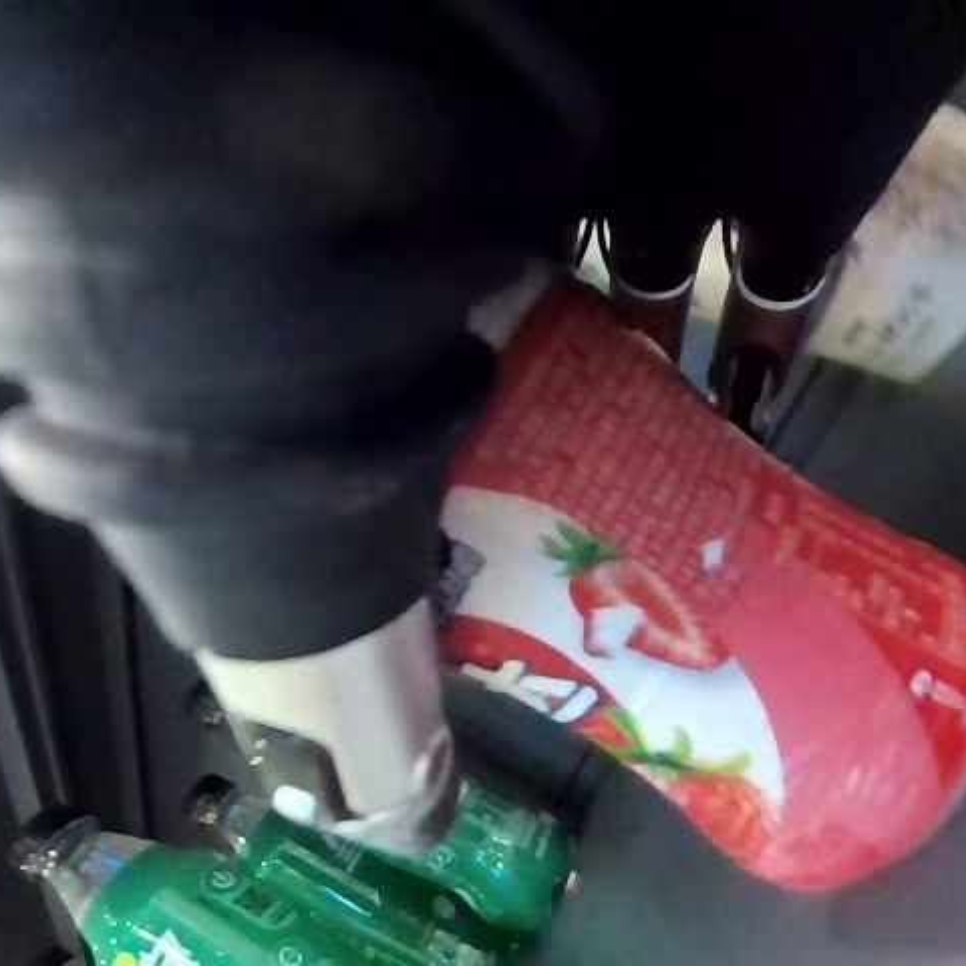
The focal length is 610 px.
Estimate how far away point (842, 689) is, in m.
0.088
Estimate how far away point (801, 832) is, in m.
0.090
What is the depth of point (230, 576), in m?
0.059
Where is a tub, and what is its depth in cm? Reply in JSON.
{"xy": [753, 645], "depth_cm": 8.7}
